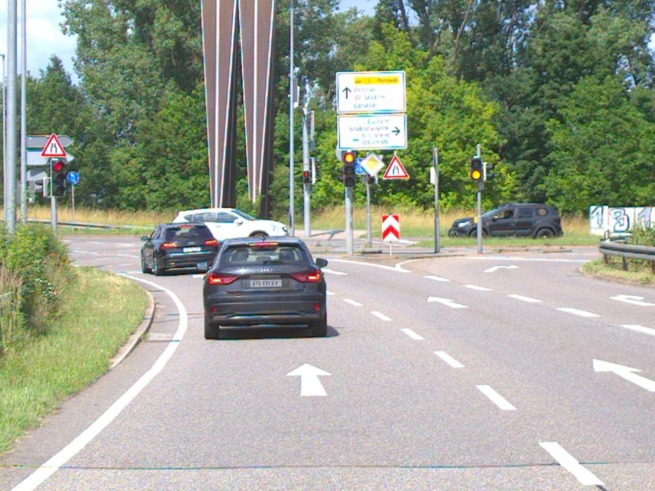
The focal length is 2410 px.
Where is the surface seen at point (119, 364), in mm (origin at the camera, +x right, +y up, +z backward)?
(-2247, -1286, -26105)

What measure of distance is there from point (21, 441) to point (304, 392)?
6.19 m

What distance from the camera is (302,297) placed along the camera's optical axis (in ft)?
107

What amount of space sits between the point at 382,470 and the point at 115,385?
8746 mm

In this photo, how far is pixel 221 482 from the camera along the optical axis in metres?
14.9

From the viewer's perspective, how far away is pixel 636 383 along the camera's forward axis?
23425 millimetres

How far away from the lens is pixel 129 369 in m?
26.0

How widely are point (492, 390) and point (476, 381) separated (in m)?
1.03

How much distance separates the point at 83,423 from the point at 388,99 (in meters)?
58.6

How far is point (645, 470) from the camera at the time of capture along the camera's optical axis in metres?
15.3

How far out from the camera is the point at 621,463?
15840 mm

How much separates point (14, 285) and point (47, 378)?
533cm

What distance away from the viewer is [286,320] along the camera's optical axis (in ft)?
107

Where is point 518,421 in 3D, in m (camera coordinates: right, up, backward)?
(1.51, -1.38, -19.10)

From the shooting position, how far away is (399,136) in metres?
77.4

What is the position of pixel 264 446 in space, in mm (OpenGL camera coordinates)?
(-449, -1431, -17254)

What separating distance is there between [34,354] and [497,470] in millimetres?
11493

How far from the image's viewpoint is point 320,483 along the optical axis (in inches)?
583
